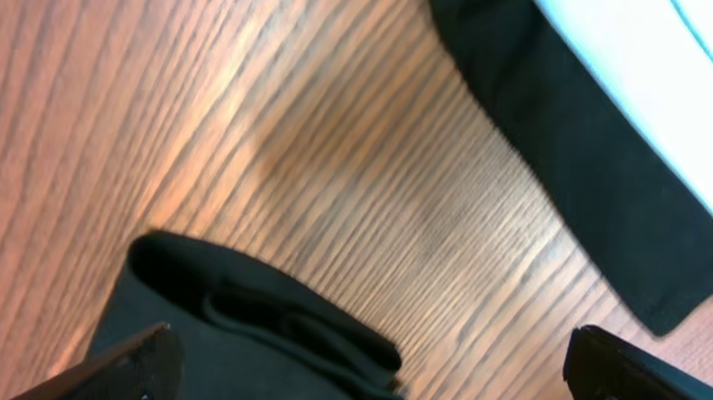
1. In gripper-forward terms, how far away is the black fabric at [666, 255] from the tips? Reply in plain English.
Depth-wise, along the approach, the black fabric at [666, 255] lies in front of the fingers by 98 mm.
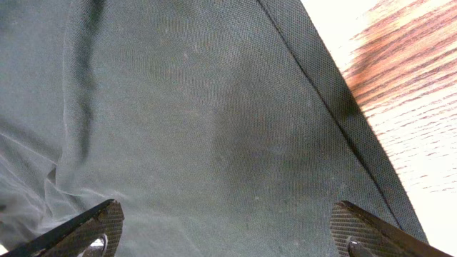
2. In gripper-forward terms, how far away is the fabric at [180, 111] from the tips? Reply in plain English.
Depth-wise, along the approach, the fabric at [180, 111] lies in front of the fingers by 83 mm.
